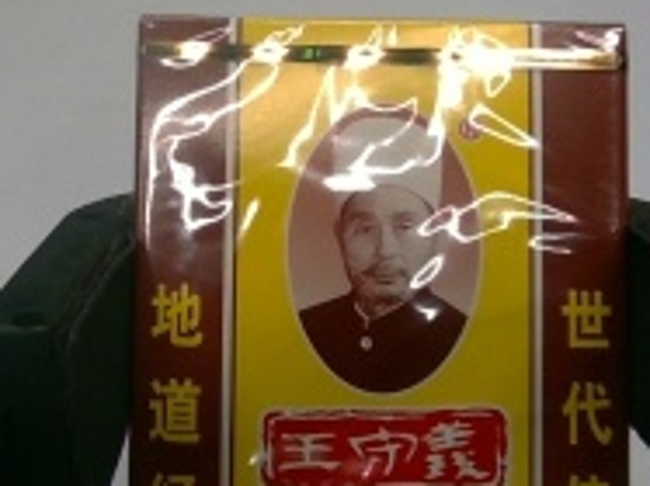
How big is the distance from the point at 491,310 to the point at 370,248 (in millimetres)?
16

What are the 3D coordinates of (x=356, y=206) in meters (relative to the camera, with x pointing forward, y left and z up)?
(0.088, -0.004, 0.004)

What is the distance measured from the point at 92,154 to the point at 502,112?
206mm

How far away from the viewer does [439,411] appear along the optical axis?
87 mm

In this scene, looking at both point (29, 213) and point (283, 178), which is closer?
point (283, 178)

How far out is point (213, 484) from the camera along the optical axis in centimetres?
8.6

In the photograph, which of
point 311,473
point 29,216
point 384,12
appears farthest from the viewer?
point 384,12

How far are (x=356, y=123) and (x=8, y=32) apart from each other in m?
0.267

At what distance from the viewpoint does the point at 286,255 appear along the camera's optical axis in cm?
8.7

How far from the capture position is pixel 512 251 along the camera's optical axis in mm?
88

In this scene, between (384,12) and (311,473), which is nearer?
(311,473)

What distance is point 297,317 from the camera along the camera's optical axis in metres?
0.087

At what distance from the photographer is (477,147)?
88mm

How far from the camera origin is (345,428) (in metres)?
0.086

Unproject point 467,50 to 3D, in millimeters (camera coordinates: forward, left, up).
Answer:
(89, -17, 23)

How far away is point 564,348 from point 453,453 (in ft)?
0.057

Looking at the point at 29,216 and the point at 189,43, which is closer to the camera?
the point at 189,43

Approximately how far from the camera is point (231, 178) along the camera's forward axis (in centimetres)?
8.7

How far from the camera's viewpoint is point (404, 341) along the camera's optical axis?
0.087m

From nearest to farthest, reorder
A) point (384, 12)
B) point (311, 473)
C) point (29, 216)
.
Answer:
point (311, 473) → point (29, 216) → point (384, 12)

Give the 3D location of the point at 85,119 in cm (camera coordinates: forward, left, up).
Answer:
(27.5, 8.9, 4.6)

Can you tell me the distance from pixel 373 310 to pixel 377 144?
0.019 meters
